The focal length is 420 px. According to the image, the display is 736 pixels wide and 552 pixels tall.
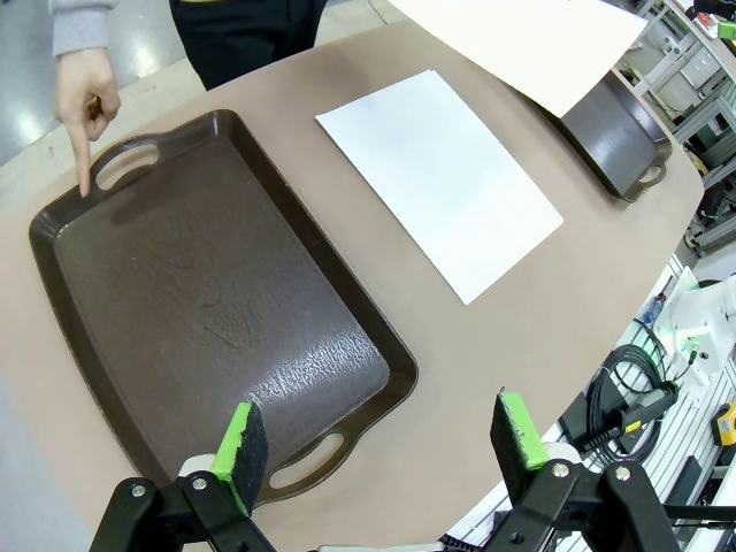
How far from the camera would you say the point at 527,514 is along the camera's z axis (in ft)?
0.25

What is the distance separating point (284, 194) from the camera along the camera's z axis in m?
0.44

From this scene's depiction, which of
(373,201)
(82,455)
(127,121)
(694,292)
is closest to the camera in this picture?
(82,455)

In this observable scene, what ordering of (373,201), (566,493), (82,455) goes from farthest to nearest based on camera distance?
1. (373,201)
2. (82,455)
3. (566,493)

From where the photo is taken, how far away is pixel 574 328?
491 mm

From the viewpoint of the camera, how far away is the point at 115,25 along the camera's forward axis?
1.53m

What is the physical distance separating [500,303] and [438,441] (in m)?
0.18

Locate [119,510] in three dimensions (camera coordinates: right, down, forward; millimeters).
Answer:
(-59, 55, 76)

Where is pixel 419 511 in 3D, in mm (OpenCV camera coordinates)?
(57, 241, 382)

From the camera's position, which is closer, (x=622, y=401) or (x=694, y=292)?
(x=622, y=401)

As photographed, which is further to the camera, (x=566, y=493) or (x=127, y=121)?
(x=127, y=121)

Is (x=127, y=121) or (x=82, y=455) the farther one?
(x=127, y=121)

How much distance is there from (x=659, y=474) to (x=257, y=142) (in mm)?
918

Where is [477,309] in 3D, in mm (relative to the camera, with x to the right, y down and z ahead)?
(131, 36, 467)

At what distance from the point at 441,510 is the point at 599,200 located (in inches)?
19.77

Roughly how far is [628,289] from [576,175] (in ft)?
0.63

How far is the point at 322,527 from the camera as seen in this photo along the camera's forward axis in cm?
35.9

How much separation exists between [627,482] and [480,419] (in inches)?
14.62

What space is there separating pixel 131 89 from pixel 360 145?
1512 millimetres

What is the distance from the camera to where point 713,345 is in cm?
62.6

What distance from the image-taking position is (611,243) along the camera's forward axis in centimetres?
55.2

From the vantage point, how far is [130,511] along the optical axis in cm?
7.6

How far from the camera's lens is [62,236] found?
38.4 centimetres
